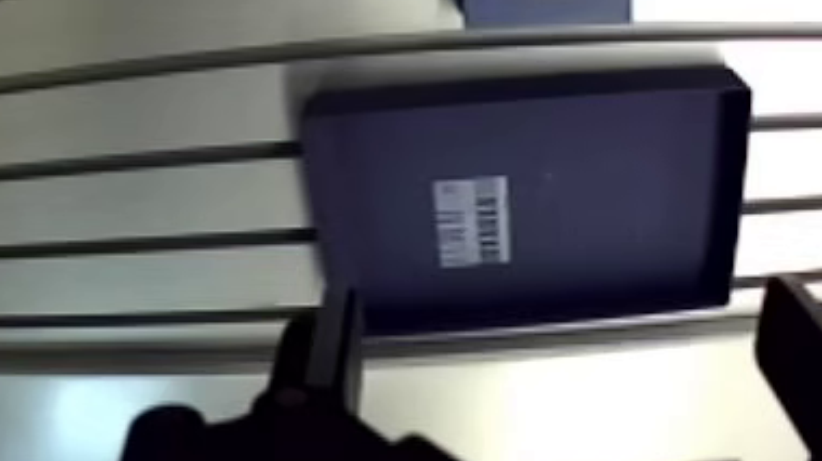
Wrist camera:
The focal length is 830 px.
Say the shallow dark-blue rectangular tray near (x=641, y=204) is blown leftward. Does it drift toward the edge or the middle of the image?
the middle
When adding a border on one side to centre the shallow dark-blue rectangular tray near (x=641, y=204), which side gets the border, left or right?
right
